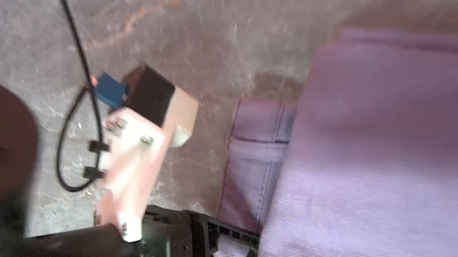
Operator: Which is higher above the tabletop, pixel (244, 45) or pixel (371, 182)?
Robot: pixel (371, 182)
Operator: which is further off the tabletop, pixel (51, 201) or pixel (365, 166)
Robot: pixel (365, 166)
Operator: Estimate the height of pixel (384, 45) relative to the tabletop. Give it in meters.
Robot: around 0.022 metres
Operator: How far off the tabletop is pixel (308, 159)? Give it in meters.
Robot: around 0.043 metres
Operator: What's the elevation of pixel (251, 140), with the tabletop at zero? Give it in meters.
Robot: around 0.017 metres
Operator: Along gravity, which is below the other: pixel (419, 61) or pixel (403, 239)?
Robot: pixel (419, 61)
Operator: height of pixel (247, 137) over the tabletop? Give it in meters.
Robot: around 0.016 metres
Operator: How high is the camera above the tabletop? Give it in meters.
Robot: around 0.227 metres
